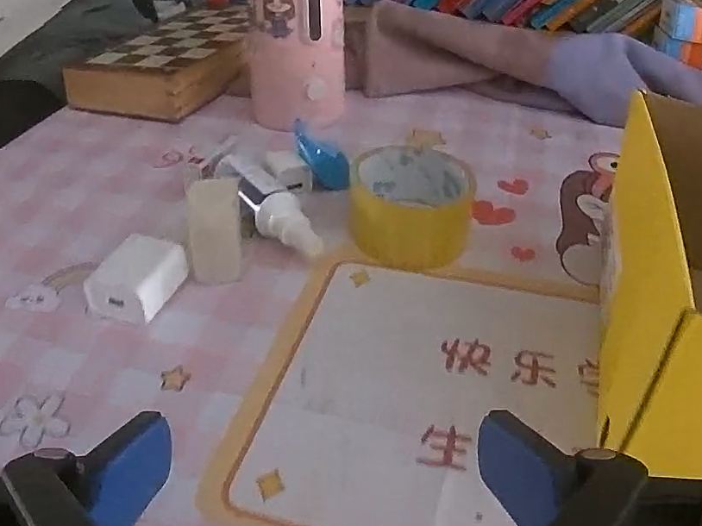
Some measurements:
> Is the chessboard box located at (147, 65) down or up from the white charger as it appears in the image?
up
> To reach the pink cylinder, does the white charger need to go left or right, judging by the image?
right
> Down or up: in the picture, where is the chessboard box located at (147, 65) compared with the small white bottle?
up
